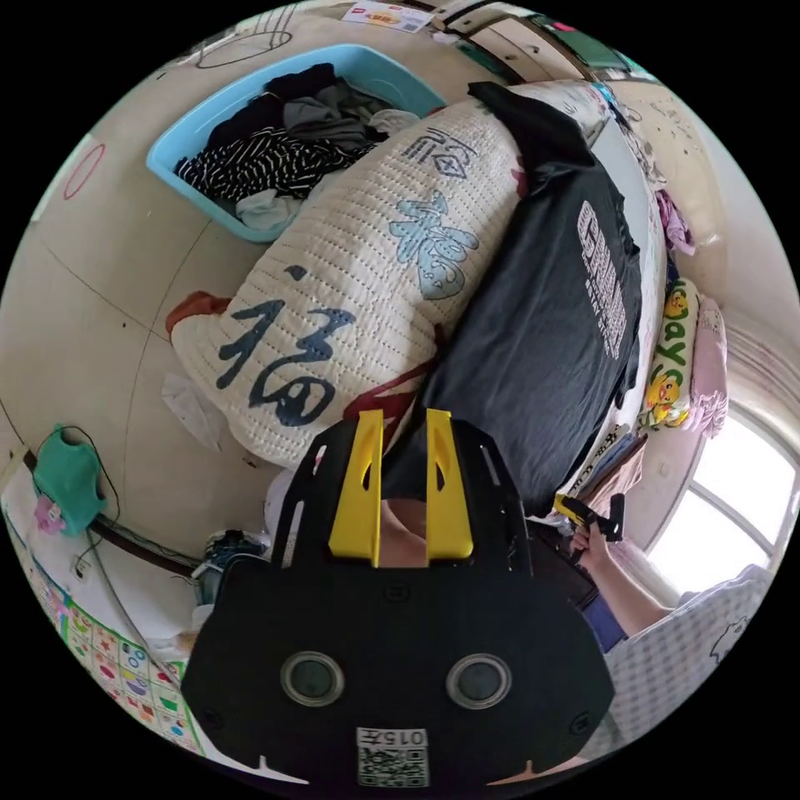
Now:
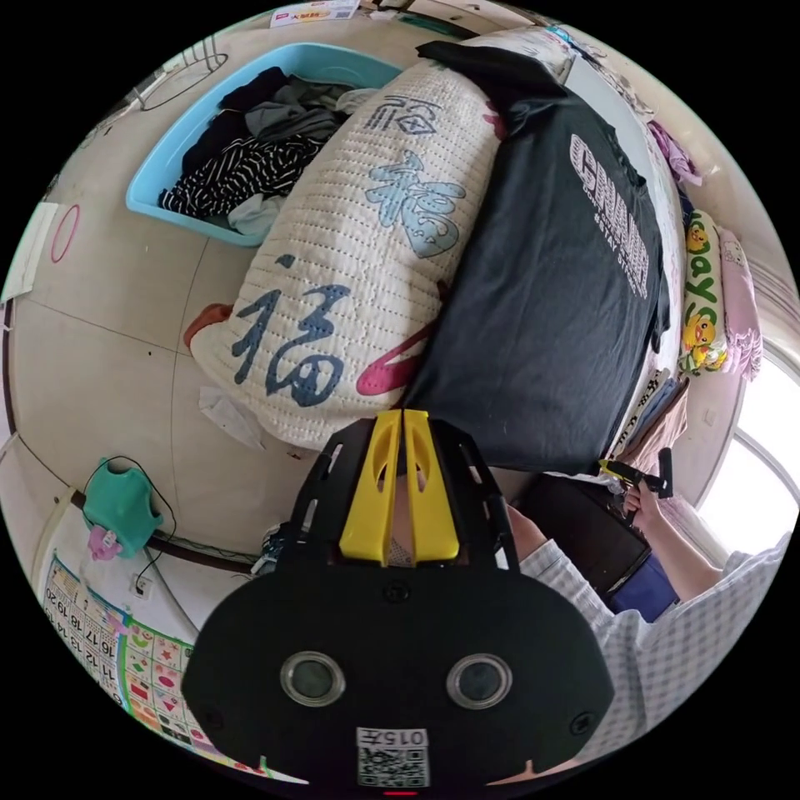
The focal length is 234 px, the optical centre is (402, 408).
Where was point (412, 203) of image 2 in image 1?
[430, 245]
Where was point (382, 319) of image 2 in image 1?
[380, 353]
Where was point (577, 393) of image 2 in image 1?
[541, 443]
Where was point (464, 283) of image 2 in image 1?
[463, 334]
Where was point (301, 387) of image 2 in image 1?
[287, 406]
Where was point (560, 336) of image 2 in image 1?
[535, 390]
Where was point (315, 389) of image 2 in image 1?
[301, 410]
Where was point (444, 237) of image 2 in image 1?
[451, 284]
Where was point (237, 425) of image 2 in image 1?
[196, 421]
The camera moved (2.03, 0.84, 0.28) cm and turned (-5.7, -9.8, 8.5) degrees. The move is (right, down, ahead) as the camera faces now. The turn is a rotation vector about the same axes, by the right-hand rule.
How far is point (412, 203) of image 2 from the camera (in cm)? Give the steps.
Same point in image 1: (430, 245)
Lens distortion: too large to triangulate
Depth by eye ≈ 14.3 cm
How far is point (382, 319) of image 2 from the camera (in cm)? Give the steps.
Same point in image 1: (380, 353)
Lens distortion: small
Corrected for the turn = (380, 353) rotated by (5.7, 9.8, -8.5) degrees = (410, 329)
Shift in x = 410 - 382 = 28 px
Pixels from centre = 410 - 402 = 8 px
Depth = (focal length · move right - pixels from centre · move ahead) / shift = (234 · 2.03 - 8 · 0.28) / 28 = (475.02 - 2.24) / 28 = 472.78 / 28 = 16.9 cm
